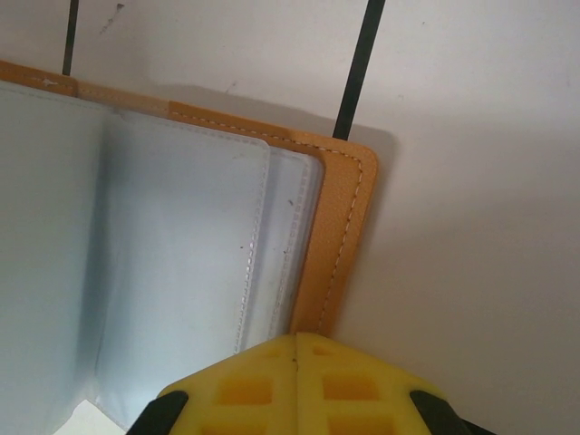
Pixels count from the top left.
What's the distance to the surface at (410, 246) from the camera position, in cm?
8.4 cm
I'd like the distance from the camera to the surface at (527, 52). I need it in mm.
72 mm
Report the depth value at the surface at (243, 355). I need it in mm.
78 mm
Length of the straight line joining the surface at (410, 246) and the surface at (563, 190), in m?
0.032 m
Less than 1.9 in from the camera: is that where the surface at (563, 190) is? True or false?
False
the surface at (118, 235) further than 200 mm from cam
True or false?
False
